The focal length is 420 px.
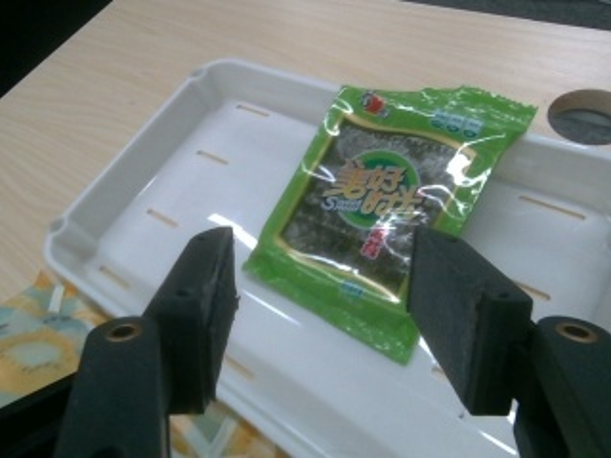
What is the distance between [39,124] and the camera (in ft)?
1.360

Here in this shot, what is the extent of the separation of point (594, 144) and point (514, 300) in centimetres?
25.5

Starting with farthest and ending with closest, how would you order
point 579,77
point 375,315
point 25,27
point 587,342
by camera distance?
point 25,27, point 579,77, point 375,315, point 587,342

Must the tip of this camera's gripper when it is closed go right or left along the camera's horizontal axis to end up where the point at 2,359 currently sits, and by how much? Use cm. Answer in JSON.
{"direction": "left", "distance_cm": 13.0}

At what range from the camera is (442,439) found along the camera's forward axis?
0.204 meters

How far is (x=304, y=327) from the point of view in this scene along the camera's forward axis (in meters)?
0.247

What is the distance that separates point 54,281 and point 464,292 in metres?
0.311

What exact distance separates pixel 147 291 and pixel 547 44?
13.53 inches

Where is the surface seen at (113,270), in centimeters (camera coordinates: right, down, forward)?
(-14.1, 3.0, 29.7)

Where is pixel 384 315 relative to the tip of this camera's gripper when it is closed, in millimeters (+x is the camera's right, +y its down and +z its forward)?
(39, 40, 112)

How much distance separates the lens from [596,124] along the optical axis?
28.4cm

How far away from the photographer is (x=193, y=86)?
33.4 cm

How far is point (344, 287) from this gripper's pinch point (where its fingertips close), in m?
0.125

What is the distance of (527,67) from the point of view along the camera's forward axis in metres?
0.312

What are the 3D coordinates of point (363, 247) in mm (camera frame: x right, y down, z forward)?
(33, 10, 237)

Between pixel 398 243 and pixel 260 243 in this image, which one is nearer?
pixel 398 243

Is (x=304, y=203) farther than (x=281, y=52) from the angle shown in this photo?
No

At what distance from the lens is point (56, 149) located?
1.271 feet

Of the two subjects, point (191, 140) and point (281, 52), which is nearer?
point (191, 140)

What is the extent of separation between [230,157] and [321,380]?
185 mm

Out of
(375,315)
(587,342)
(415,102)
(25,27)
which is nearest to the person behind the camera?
(587,342)

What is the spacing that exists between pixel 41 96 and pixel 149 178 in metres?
0.228

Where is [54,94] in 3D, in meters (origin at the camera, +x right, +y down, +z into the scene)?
(-0.275, -0.148, 0.438)

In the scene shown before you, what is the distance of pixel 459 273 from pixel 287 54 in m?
0.348

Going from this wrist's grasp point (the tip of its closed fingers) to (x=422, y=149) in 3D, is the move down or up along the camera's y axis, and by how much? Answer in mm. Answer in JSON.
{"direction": "up", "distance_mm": 52}

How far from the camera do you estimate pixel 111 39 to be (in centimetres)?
46.9

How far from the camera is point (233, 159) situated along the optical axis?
32.6 centimetres
